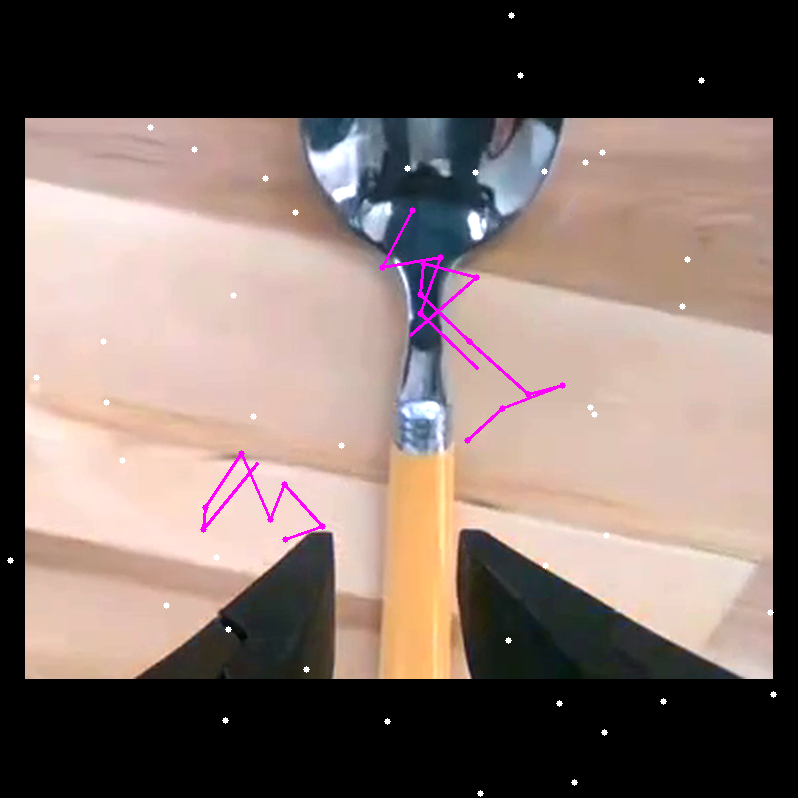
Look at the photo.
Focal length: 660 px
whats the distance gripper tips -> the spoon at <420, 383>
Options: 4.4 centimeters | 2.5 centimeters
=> 4.4 centimeters
